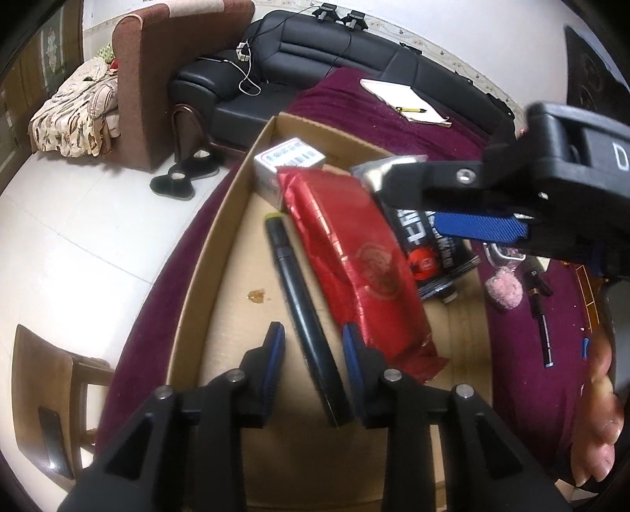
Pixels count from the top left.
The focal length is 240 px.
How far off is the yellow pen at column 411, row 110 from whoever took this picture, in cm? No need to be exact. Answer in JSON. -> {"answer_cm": 43}
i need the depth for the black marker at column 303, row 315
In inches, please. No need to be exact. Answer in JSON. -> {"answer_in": 5}
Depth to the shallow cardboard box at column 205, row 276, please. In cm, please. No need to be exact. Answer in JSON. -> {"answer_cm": 12}
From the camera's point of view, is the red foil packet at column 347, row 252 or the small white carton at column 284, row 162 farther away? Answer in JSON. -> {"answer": "small white carton"}
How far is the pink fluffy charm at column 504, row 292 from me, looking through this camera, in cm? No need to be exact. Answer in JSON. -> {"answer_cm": 21}
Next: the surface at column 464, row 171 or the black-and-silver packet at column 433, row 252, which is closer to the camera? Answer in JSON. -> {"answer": "surface at column 464, row 171"}
